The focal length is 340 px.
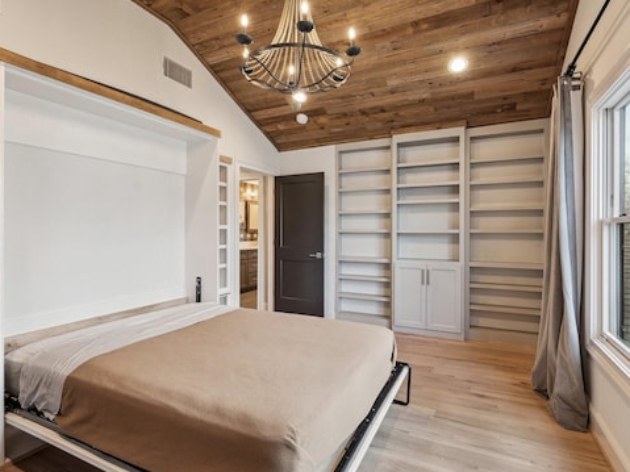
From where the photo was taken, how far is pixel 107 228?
288 cm

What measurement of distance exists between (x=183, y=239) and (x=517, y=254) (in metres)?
3.80

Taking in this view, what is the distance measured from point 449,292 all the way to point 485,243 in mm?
752

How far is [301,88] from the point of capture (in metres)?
2.04

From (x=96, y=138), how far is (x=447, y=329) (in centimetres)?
412

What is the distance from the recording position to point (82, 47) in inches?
106

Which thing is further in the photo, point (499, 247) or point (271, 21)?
point (499, 247)

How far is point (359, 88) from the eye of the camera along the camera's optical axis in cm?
383

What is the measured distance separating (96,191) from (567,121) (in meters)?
3.67

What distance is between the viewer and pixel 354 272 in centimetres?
493

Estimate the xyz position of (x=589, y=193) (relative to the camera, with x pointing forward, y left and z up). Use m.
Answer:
(2.34, -1.93, 0.30)

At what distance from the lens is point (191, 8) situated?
3.19 m

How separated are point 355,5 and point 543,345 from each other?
3262 millimetres

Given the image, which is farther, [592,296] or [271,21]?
[271,21]

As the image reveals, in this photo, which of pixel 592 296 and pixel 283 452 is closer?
pixel 283 452

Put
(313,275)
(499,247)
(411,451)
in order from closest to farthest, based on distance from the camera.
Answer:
(411,451)
(499,247)
(313,275)

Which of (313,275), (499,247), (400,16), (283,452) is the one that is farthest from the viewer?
(313,275)

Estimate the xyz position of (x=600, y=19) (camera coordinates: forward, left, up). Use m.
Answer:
(2.03, -1.77, 1.35)

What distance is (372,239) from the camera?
483 cm

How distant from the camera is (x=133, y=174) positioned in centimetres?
307

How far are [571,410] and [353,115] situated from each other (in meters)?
3.58

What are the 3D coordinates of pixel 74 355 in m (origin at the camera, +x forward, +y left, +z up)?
(1.94, 1.33, -0.66)

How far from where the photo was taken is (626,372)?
1.77 metres
